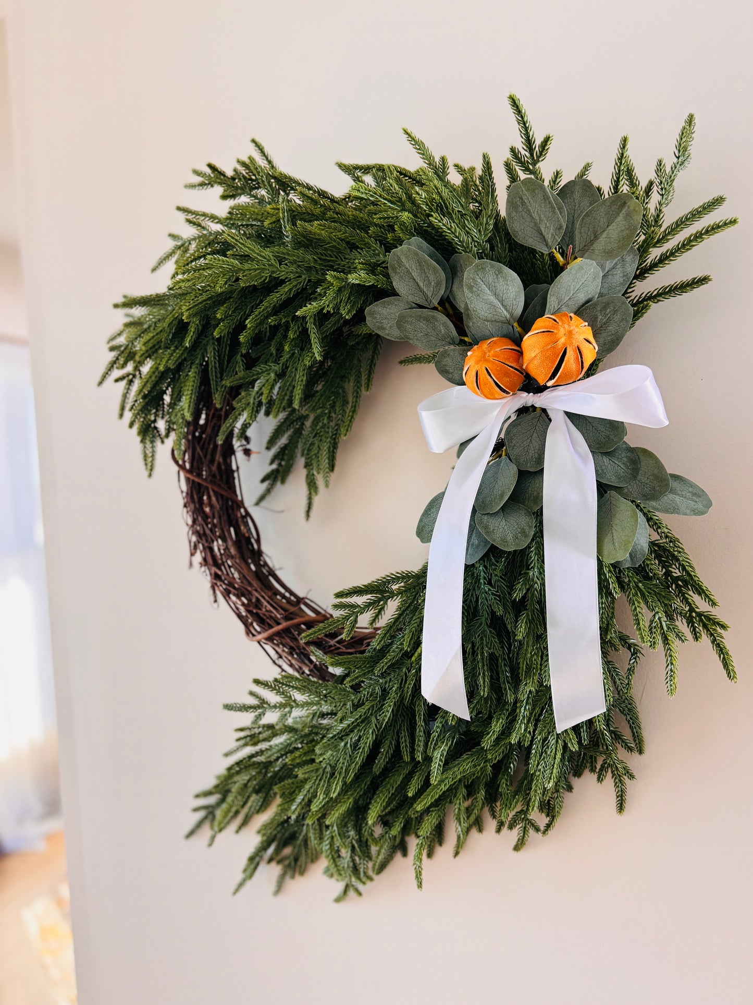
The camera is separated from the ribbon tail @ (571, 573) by 24 inches.
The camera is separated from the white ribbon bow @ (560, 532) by 24 inches.
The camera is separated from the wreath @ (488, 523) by 26 inches.
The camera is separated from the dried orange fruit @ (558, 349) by 23 inches.
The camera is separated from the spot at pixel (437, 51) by 32 inches.
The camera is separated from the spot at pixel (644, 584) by 25 inches.
